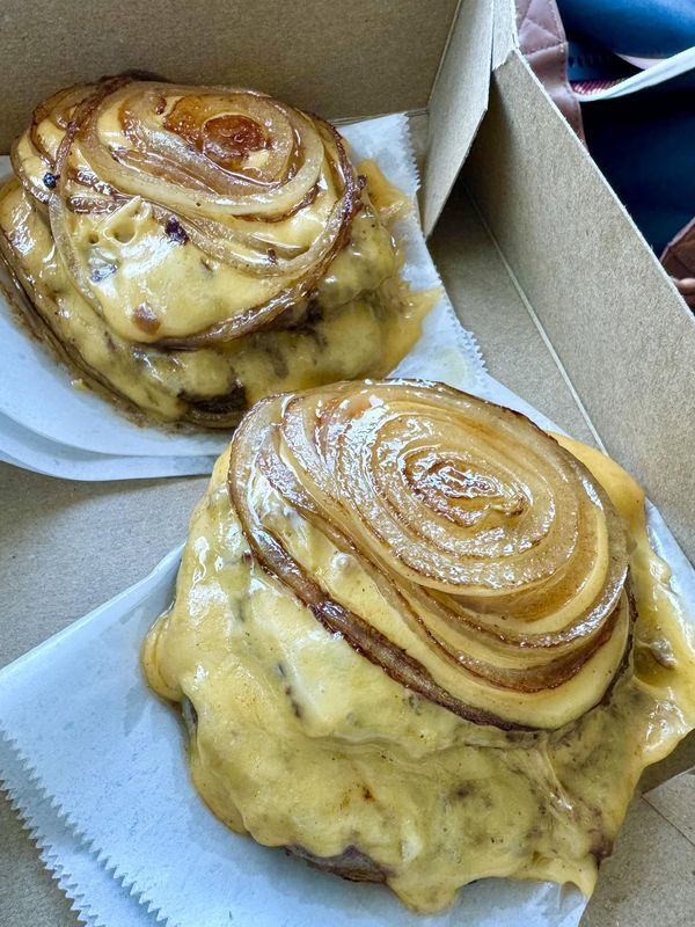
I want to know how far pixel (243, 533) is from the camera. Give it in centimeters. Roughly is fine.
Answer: The camera is 30 cm from pixel (243, 533).
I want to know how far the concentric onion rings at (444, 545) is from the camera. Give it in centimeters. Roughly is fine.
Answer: The camera is 30 cm from the concentric onion rings at (444, 545).
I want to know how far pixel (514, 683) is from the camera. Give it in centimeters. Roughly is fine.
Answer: The camera is 29 cm from pixel (514, 683).
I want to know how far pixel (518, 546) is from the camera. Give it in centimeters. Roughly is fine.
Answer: The camera is 30 cm from pixel (518, 546).
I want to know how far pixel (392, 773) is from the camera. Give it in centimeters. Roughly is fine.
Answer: The camera is 30 cm from pixel (392, 773).
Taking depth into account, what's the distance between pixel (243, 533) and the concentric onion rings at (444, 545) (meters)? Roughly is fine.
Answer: Close to 0.04 m.
